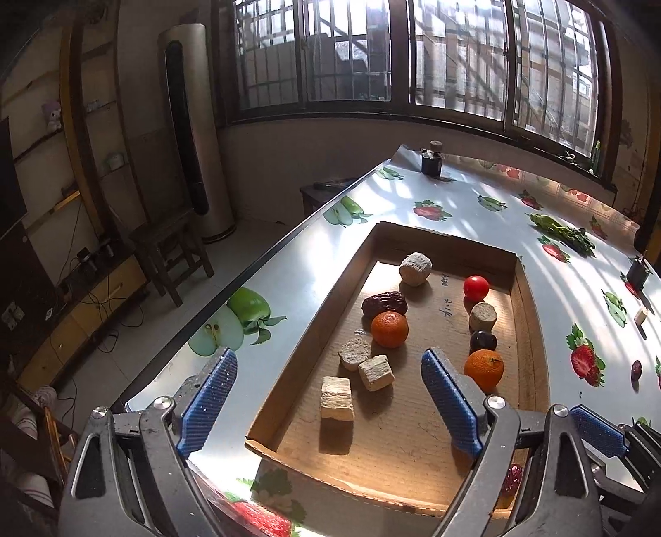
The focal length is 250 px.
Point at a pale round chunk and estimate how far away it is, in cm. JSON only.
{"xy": [416, 267], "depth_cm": 26.6}
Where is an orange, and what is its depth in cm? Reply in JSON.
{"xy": [388, 327], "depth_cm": 21.0}
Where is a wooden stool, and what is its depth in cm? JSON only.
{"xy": [175, 230], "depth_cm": 120.3}
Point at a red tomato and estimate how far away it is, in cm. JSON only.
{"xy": [476, 288], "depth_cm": 24.5}
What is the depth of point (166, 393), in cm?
17.0
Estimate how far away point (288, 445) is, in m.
0.158
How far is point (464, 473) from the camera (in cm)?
12.6
